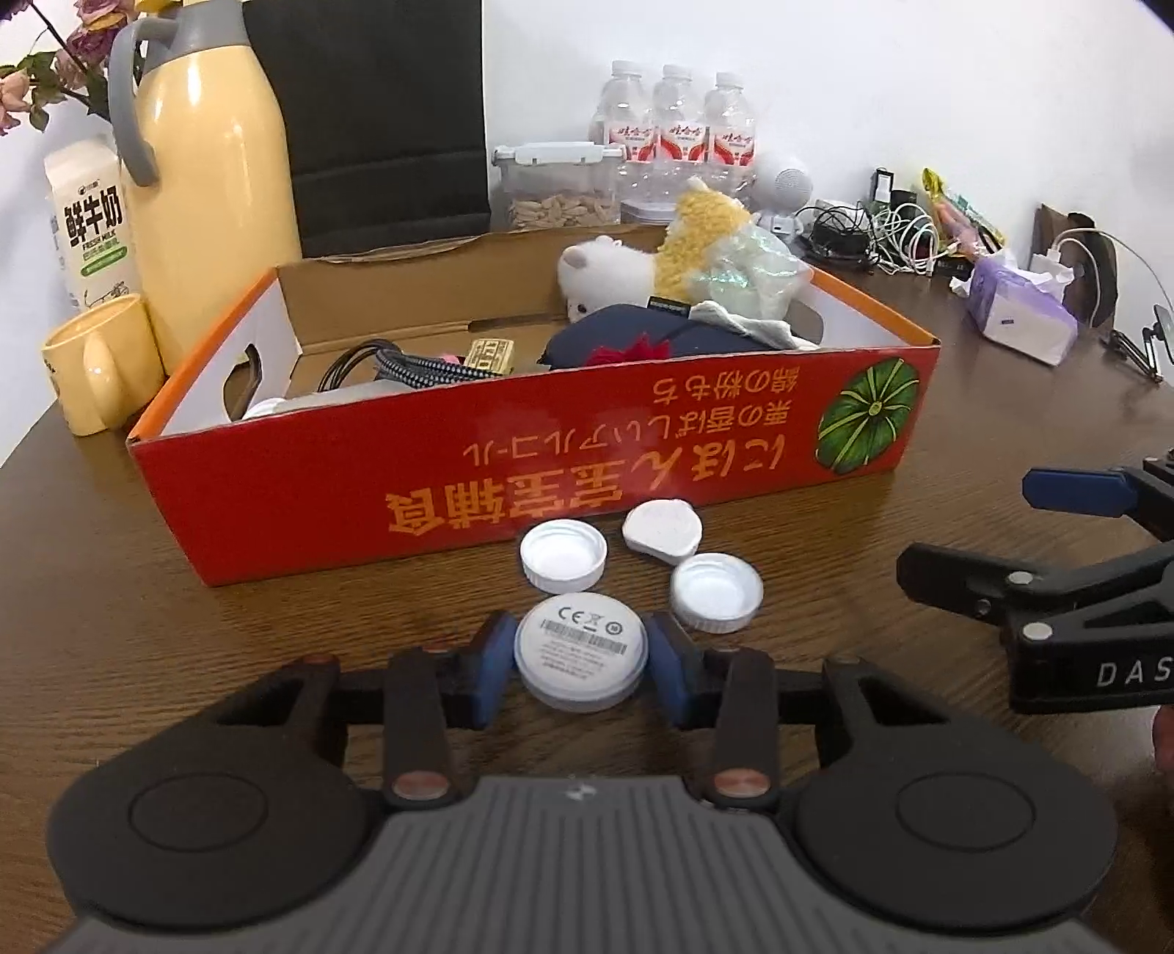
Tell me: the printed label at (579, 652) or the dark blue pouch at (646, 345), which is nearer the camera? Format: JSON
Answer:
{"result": "printed label"}
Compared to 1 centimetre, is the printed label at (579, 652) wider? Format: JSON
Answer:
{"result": true}
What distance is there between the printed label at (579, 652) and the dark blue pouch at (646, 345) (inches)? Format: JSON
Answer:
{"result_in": 5.1}
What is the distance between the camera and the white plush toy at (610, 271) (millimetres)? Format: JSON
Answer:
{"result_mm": 333}
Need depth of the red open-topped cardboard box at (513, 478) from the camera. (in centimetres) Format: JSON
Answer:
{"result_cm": 18.6}
